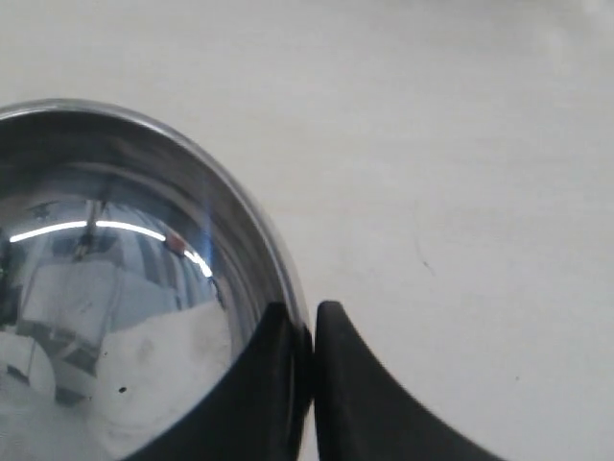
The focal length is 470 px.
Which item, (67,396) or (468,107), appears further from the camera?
(468,107)

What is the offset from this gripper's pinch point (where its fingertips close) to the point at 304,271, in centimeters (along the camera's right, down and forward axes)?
(0.0, -0.5, 8.7)

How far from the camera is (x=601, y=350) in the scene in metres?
0.190

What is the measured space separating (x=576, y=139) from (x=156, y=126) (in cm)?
18.9

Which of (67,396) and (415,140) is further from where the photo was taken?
(415,140)

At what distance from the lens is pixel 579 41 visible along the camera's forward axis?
0.703ft

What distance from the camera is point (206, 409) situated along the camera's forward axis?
0.236 feet

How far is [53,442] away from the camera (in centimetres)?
14.1

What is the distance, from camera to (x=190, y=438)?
0.208ft

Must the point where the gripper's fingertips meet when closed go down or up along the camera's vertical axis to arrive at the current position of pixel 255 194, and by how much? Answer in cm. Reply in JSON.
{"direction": "up", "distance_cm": 3.9}

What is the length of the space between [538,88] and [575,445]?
147mm

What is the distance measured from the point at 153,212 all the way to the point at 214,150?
0.241ft

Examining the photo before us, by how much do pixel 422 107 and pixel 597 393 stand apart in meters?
0.136

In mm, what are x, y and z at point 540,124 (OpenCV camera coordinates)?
(103, -38, 209)

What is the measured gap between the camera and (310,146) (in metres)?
0.217

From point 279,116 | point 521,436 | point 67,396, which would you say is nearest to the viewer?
point 67,396

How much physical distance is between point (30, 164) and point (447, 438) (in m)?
0.139

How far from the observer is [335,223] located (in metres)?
0.209

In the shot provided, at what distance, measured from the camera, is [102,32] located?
0.239 m

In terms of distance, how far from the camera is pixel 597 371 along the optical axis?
0.188 m

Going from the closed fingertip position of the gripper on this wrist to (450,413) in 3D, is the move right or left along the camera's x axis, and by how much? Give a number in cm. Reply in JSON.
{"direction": "right", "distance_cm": 5.9}

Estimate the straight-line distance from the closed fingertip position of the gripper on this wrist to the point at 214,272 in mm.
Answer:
48

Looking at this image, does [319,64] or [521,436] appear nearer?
[521,436]

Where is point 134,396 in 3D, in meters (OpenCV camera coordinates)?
(-0.052, 0.056, 0.145)

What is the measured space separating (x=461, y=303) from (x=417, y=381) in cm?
3.7

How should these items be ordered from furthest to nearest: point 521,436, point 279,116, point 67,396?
point 279,116 → point 521,436 → point 67,396

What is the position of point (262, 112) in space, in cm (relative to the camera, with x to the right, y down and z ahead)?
(-2.0, -4.6, 22.2)
